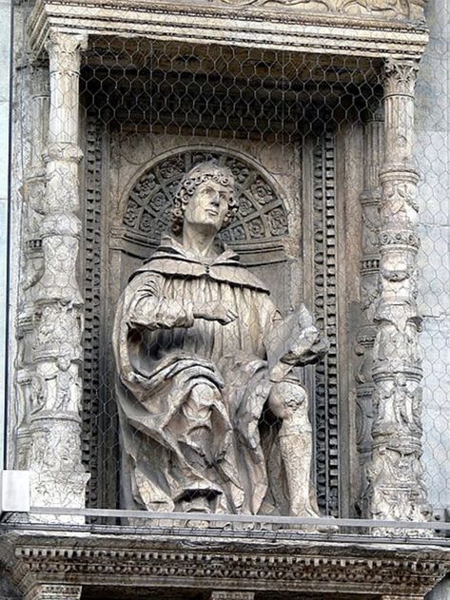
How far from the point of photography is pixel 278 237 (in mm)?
12266

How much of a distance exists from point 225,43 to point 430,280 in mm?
1506

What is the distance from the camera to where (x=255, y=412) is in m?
11.4

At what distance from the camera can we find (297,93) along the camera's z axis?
12.2m

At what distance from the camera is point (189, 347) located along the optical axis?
11641 mm

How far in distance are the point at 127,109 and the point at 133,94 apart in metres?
0.09

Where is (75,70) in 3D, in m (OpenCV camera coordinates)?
(-0.67, -1.02, 11.50)

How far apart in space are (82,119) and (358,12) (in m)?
1.38

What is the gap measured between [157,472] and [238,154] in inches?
68.9

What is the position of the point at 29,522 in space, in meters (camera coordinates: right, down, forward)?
(-0.84, 0.95, 10.96)

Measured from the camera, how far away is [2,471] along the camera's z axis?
10.6 m

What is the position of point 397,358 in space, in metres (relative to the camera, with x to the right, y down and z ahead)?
(0.77, 0.27, 11.57)

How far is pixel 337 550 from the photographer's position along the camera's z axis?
11.1 metres

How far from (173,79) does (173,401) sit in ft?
5.53

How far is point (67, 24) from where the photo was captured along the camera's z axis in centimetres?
1148

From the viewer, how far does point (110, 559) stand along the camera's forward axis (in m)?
11.0

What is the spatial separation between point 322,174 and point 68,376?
181 centimetres

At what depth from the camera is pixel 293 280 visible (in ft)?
40.0
